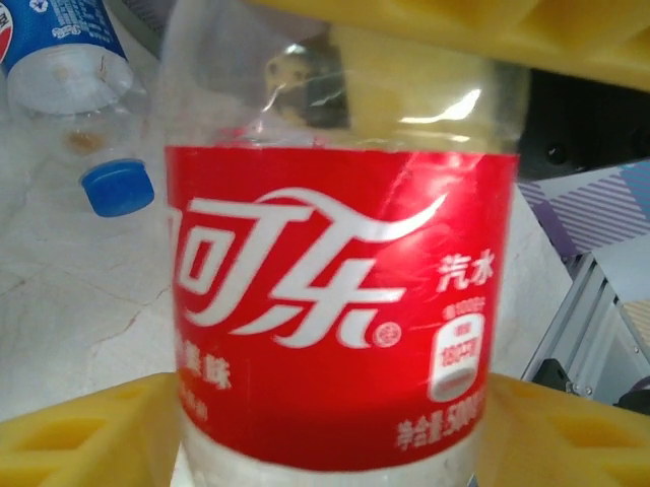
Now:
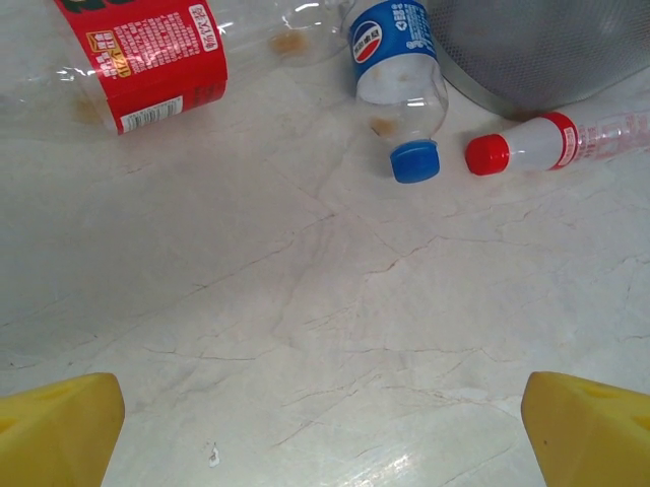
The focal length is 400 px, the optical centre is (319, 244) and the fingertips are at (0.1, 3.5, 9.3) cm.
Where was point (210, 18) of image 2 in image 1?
out of view
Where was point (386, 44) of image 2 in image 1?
[20, 35]
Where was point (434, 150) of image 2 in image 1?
[142, 171]
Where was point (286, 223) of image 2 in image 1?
out of view
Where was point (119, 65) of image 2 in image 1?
out of view
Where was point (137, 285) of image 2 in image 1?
out of view
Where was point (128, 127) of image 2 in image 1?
out of view
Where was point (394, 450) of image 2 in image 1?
out of view
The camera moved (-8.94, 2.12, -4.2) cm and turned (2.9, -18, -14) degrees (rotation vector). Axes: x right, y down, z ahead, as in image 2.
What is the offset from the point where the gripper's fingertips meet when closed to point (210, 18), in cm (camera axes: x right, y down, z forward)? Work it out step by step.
Match in image 1: out of view, so can't triangulate
Depth ≈ 19.8 cm
Right of the camera = (x - centre x) · depth / focal length = (210 - 319) · 19.8 / 400 = -5.4 cm
Down from the camera = (y - centre y) · depth / focal length = (18 - 244) · 19.8 / 400 = -11.2 cm
Offset = (right, down, depth) - fingertips = (-5.4, -11.2, 19.8) - (0.1, 3.5, 9.3) = (-5.5, -14.7, 10.5) cm
Between the fingers? no
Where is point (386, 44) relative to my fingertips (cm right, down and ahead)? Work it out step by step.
Match in image 1: (20, 35)
Lens distortion: small
Corrected for the turn = (20, 35) rotated by (-2.9, 18, 14) degrees = (231, 45)
Parallax in x = 231 - 386 = -155 px
Pixels from centre = 231 - 319 = -88 px
Depth = (focal length · move right - pixels from centre · move ahead) / parallax = (400 · (-8.94) - (-88) · (-4.2)) / (-155) = (-3576 - 369.6) / (-155) = -3945.6 / (-155) = 25.5 cm
Right of the camera ≈ 4.3 cm
Down from the camera ≈ -12.9 cm
Offset = (right, down, depth) - fingertips = (4.3, -12.9, 25.5) - (0.1, 3.5, 9.3) = (4.2, -16.4, 16.2) cm
Between the fingers? no
